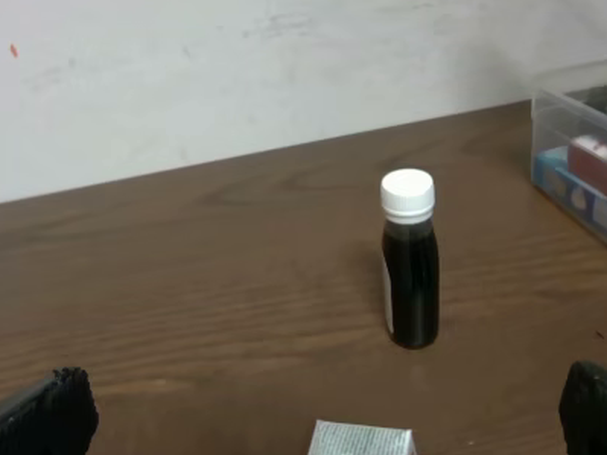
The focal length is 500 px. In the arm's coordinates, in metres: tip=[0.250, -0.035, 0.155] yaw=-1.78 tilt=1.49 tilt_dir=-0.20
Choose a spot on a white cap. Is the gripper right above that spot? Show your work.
White cap: at (408, 183)
Spot straight below the gripper: below the picture
Error right in the picture ~ 0.046 m
Error up in the picture ~ 0.184 m
Picture right, in the arm's axes = (cos(yaw), sin(yaw)) = (cos(-1.78), sin(-1.78)) = (-0.208, -0.978)
Picture up, in the arm's axes = (-sin(yaw), cos(yaw)) = (0.978, -0.208)
Move = error right * picture right + error up * picture up = 0.046 * (-0.208, -0.978) + 0.184 * (0.978, -0.208) = (0.170, -0.083) m
New position = tip + move = (0.250, -0.035) + (0.170, -0.083) = (0.420, -0.118) m
Distance to move = sqrt(0.170**2 + (-0.083)**2) = 0.189 m
Lined up (within 0.02 m)? 0.189 >= 0.02, so no
